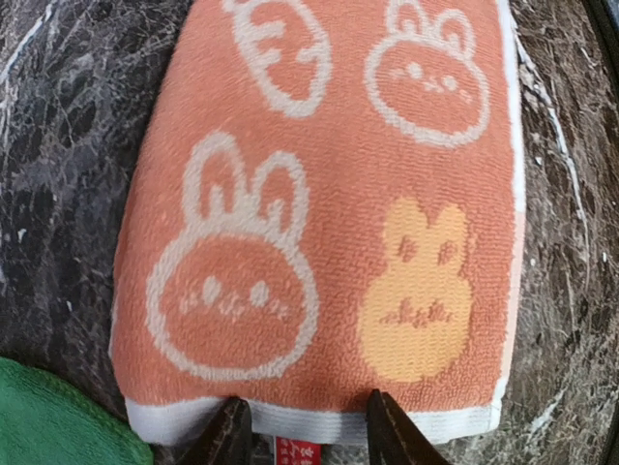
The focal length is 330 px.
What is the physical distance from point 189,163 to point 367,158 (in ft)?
0.174

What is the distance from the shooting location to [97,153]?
4.03 inches

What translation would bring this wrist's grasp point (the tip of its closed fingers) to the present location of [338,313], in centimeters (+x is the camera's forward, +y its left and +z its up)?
(0.0, -0.8, 3.1)

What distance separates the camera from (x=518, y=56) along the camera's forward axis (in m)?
0.128

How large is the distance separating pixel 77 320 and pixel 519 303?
173 mm

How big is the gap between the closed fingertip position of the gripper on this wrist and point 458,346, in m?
0.051

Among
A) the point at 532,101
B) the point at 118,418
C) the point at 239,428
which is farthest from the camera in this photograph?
the point at 532,101

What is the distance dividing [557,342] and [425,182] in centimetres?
10.8

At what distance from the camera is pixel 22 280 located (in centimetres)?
9.5

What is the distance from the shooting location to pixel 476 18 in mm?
107

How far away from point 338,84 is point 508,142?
0.066 m

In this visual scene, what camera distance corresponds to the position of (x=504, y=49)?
0.107 m

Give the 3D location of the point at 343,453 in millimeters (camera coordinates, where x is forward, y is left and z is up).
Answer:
(104, -16, -82)

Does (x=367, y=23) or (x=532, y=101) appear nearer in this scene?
(x=367, y=23)

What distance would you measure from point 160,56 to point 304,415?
0.136 metres

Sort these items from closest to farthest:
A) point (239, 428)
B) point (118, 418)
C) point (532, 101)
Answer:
point (239, 428) < point (118, 418) < point (532, 101)

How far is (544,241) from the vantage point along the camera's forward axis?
121mm

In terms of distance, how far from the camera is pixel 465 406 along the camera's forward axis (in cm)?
9.2

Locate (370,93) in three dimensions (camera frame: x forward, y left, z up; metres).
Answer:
(0.100, -0.023, 0.046)

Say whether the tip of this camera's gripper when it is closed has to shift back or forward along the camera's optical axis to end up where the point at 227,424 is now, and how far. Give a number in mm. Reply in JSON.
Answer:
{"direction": "back", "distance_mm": 20}

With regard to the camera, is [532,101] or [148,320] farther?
[532,101]

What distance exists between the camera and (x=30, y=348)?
9.3cm

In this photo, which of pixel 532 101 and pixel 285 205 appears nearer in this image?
pixel 285 205

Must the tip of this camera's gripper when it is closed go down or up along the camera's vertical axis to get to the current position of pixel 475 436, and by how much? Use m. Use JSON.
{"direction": "down", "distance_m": 0.033}

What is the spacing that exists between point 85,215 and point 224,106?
0.205 ft

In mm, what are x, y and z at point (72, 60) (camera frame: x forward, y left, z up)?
(103, 96, 73)

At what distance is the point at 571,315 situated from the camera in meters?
0.120
